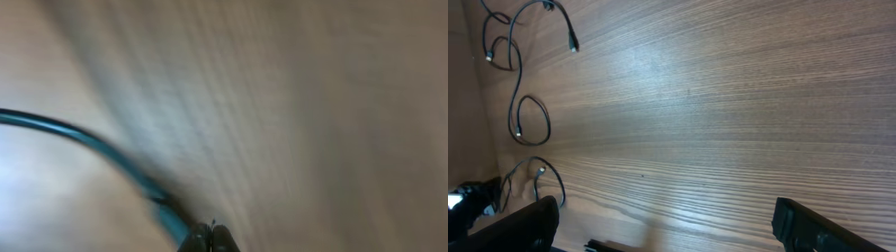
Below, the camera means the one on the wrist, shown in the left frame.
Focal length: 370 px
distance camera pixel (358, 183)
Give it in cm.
~16.8 centimetres
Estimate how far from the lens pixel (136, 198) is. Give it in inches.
~5.7 inches
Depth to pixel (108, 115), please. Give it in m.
~0.146 metres
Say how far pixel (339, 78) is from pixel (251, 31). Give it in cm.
~4.7 centimetres
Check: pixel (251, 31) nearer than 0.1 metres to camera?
no
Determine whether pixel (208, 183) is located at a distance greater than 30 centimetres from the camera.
no
